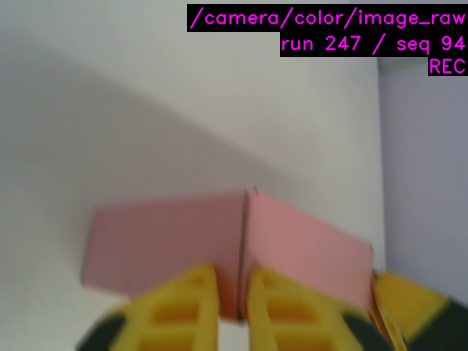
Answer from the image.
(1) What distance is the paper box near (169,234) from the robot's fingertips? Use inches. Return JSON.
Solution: {"estimate_in": 1.2}
